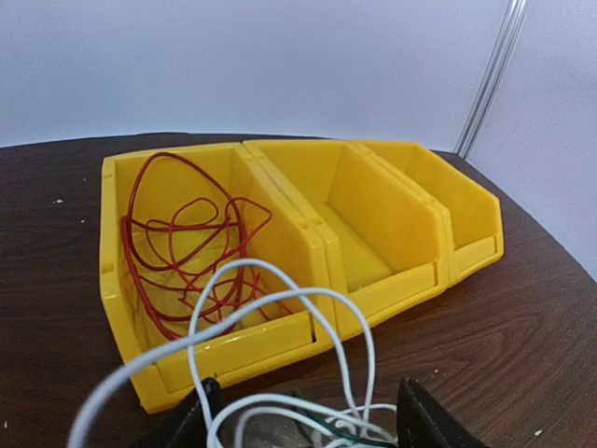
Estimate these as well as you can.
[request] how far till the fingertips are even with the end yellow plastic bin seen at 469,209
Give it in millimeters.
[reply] approximately 251 mm
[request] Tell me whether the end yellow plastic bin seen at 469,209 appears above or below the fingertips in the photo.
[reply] above
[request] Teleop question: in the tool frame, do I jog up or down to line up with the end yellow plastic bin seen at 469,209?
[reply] down
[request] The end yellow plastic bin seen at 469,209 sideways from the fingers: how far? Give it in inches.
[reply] right by 7 in
